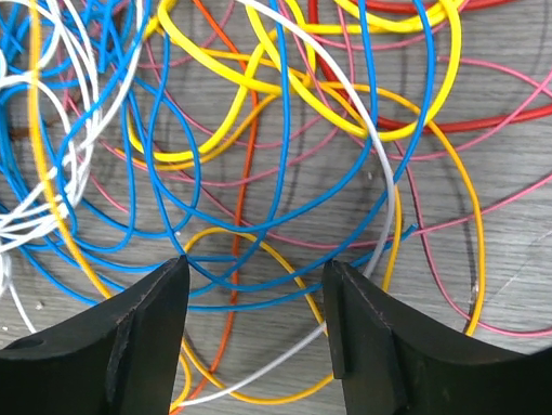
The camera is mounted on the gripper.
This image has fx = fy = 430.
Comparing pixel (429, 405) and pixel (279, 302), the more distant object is pixel (279, 302).
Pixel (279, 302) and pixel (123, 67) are 100 mm apart.
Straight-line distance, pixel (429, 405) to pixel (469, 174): 102 mm.
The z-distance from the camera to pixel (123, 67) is 147 mm.
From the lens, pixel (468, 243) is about 146 mm away.
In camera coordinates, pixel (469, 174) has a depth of 145 mm.
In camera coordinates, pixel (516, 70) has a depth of 141 mm.
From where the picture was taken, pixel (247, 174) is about 156 mm away.
